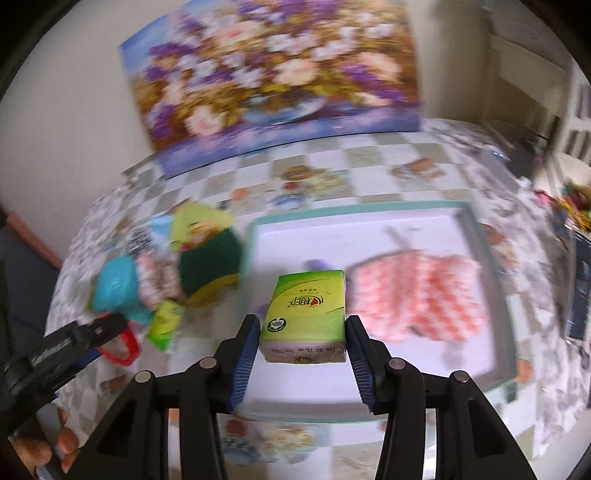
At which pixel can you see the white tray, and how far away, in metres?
[491, 295], 0.196 metres

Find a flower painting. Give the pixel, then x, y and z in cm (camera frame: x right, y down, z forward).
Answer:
(276, 80), at (-4.2, -33.4, 32.3)

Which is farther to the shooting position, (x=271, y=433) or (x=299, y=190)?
(x=299, y=190)

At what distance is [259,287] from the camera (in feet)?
0.88

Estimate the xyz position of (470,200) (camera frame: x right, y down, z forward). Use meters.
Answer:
(0.269, -0.094, 0.274)

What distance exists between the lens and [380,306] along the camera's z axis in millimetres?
211

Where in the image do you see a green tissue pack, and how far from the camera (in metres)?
(306, 314), 0.119 metres

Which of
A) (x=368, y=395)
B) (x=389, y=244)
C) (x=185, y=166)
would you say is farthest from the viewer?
(x=185, y=166)

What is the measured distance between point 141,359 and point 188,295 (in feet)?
0.45

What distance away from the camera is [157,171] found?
48.6 cm

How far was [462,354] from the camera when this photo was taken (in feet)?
0.60

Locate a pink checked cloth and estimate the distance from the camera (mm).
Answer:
[417, 295], 190 mm

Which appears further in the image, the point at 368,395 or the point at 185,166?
the point at 185,166

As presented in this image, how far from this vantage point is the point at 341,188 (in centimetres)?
32.6

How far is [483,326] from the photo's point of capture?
18.8 cm

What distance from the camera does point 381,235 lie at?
0.894 feet

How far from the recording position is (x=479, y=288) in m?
0.21

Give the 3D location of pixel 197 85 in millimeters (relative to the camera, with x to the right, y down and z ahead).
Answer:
(-202, -346, 316)

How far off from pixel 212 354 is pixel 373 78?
20.54 inches

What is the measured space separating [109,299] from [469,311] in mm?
398

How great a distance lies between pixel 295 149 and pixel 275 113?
85mm
